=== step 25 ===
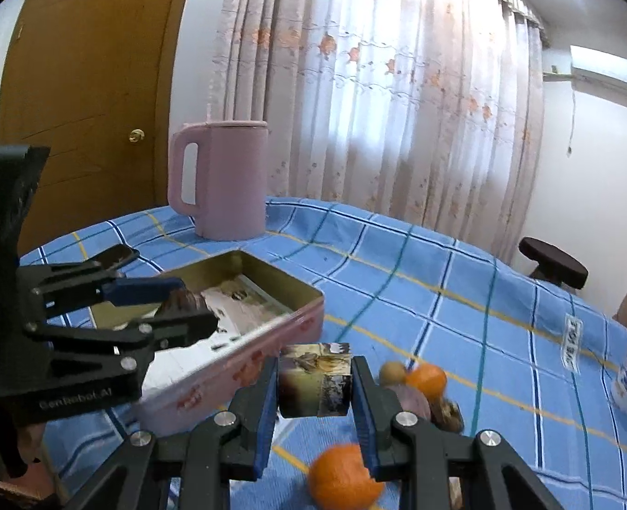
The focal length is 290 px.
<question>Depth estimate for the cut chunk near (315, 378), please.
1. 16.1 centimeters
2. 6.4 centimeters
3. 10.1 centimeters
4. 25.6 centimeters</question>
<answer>3.</answer>
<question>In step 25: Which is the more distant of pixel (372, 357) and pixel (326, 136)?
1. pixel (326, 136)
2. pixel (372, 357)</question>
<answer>1.</answer>
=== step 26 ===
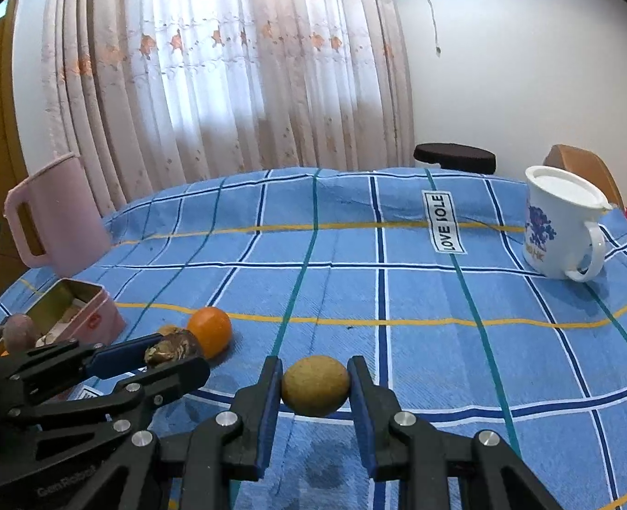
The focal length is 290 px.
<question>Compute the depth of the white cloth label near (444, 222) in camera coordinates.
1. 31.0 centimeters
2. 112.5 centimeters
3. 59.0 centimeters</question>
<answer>1.</answer>
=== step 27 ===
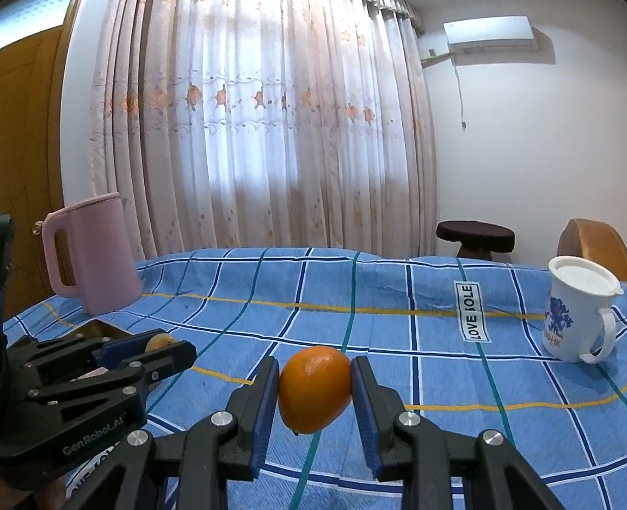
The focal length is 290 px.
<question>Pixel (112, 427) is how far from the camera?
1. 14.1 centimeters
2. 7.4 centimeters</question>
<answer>2.</answer>
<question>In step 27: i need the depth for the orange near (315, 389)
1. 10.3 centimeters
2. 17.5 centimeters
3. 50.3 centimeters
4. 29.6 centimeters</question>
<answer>1.</answer>
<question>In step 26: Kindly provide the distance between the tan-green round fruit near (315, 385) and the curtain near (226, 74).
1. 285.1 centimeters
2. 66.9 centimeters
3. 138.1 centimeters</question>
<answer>3.</answer>
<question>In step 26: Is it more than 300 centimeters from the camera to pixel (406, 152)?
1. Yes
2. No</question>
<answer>2.</answer>
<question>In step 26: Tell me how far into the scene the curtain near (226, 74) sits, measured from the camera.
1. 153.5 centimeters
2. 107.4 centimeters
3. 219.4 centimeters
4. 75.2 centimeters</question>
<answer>2.</answer>
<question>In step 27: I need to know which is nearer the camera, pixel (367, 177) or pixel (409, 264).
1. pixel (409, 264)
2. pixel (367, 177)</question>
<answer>1.</answer>
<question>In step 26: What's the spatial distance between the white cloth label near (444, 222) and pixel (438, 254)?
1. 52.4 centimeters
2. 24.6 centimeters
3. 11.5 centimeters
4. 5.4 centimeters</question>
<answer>4.</answer>
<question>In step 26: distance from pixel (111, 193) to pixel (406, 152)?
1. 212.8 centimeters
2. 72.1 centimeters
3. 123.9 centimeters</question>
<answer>1.</answer>
